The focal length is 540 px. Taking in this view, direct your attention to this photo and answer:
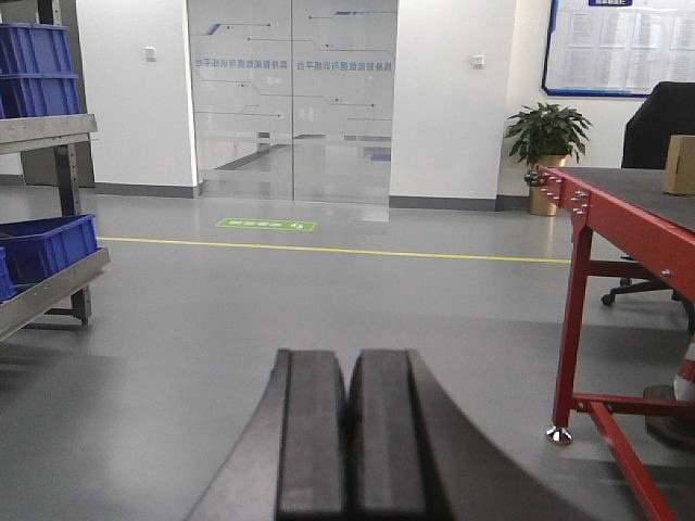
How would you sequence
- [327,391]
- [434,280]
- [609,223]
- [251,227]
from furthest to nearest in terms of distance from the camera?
[251,227]
[434,280]
[609,223]
[327,391]

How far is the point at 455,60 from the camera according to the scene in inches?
172.69

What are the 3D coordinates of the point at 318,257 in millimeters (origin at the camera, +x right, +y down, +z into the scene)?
(-171, 90, 3287)

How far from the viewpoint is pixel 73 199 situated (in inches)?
85.41

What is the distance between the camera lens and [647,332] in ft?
7.65

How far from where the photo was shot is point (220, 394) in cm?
179.8

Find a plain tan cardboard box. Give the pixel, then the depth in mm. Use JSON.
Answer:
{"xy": [682, 164], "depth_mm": 1398}

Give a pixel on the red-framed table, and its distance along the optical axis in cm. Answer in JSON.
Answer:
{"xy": [620, 201], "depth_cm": 130.0}

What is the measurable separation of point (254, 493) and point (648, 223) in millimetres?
1221

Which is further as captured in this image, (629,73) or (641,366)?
(629,73)

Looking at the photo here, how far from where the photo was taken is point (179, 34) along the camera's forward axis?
4562 millimetres

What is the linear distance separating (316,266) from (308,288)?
1.194ft

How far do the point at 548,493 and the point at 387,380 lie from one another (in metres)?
0.03

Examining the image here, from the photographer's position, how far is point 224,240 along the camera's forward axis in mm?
3618

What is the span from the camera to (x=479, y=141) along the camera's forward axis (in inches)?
178.11

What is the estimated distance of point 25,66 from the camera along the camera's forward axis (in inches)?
67.84

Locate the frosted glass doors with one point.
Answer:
(292,97)

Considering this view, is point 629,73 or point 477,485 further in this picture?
point 629,73

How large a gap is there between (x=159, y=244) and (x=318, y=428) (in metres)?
3.60

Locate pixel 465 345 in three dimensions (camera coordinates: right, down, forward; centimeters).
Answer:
(48.0, 41.5, 217.8)
